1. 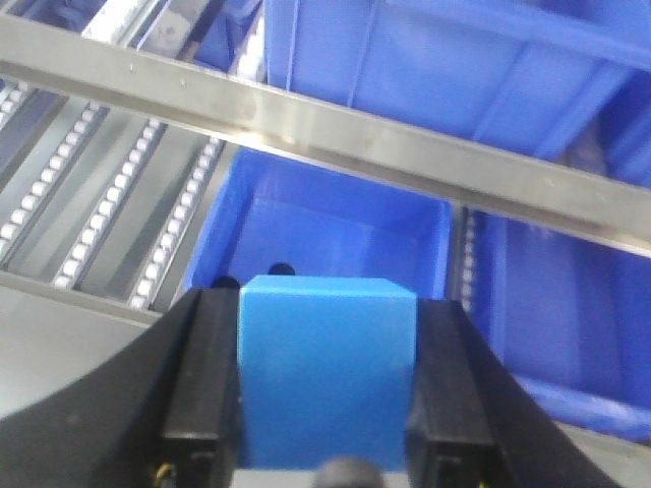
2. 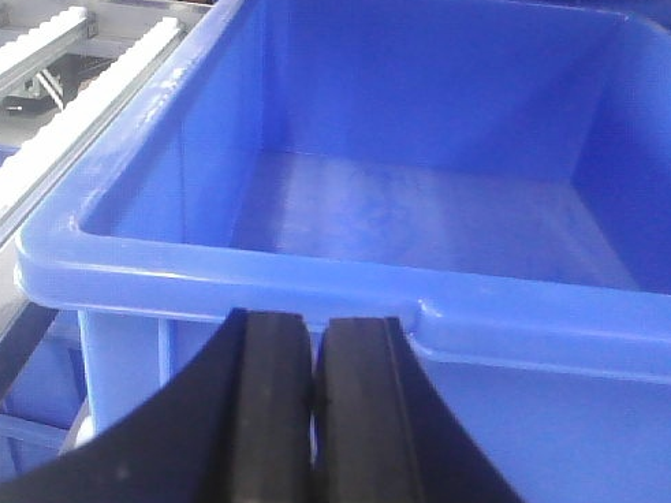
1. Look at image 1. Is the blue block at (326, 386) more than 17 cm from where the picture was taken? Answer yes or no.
No
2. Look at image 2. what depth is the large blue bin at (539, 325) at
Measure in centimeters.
18.4
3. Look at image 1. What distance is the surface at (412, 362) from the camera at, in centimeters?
9.8
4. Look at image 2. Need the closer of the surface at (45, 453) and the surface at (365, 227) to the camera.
surface at (365, 227)
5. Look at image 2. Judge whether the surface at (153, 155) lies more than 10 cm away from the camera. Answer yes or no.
Yes
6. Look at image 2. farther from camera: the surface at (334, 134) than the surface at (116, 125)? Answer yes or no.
Yes
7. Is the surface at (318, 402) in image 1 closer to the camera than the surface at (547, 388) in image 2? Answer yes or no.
Yes
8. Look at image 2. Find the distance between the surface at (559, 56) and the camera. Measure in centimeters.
60.3
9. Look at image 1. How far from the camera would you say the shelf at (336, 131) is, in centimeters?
53.7
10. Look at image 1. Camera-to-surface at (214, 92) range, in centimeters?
51.5
